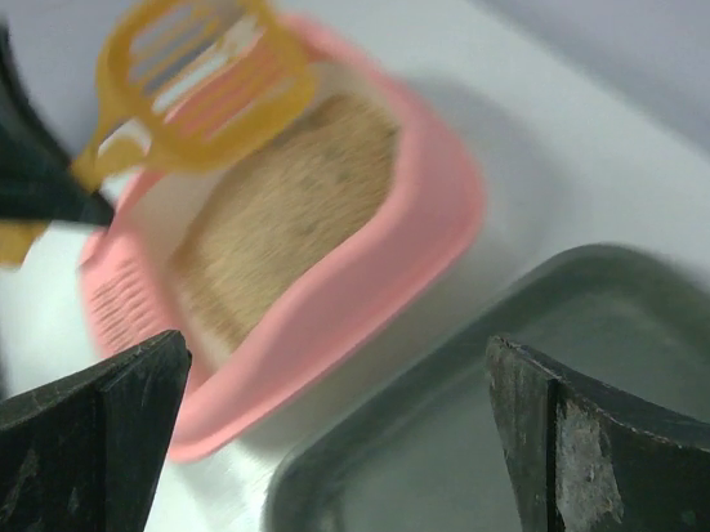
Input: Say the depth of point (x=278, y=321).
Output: I'd estimate 34.0 centimetres.
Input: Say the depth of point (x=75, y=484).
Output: I'd estimate 8.5 centimetres.
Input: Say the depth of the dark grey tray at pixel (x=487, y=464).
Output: I'd estimate 38.3 centimetres.
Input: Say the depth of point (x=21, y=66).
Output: I'd estimate 63.9 centimetres.
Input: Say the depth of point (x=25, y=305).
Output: I'd estimate 64.5 centimetres.
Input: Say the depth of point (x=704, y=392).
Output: I'd estimate 34.8 centimetres.
